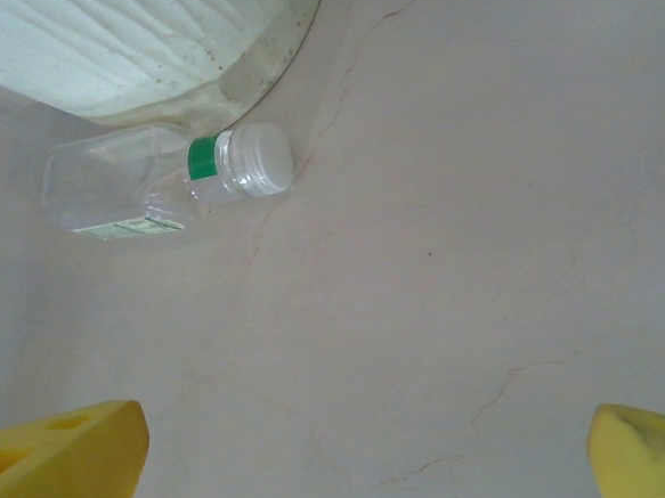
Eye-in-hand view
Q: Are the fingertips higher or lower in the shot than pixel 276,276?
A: lower
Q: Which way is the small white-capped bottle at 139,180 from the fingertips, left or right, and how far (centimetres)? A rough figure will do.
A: 13 cm to the left
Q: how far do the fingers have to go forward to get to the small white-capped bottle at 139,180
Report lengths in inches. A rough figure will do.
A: 7 in
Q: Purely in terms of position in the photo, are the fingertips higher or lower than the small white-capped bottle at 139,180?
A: lower
